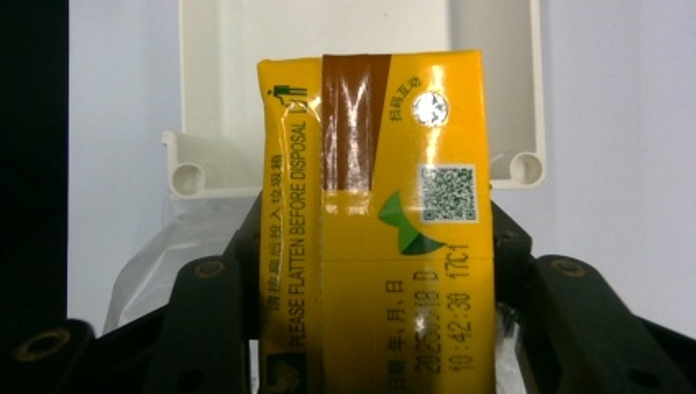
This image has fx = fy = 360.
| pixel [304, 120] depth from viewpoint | 2.9 inches |
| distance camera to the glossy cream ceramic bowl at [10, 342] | no glossy cream ceramic bowl in this image |
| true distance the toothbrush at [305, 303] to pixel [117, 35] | not in this picture |
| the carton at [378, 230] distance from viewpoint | 2.8 inches |
